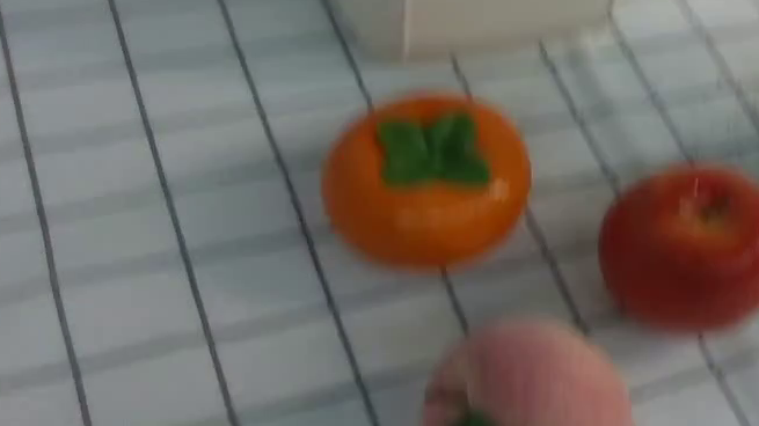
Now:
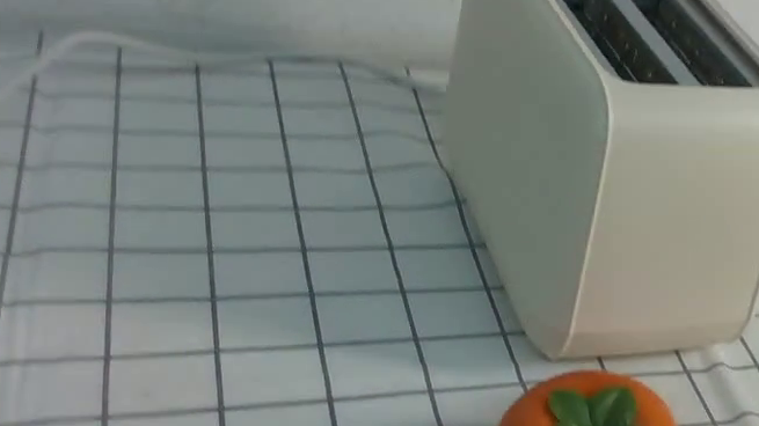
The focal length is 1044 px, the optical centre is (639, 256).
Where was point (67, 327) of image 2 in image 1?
out of view
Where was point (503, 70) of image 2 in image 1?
out of view
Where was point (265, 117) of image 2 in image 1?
out of view
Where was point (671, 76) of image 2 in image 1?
out of view
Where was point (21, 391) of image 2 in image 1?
out of view
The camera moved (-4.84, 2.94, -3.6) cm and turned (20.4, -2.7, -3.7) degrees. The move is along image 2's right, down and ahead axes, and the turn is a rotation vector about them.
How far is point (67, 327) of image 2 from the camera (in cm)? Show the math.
In image 1: out of view, so can't triangulate
Depth ≈ 51.0 cm
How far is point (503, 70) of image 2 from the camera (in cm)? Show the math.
In image 1: out of view, so can't triangulate
Depth ≈ 55.9 cm
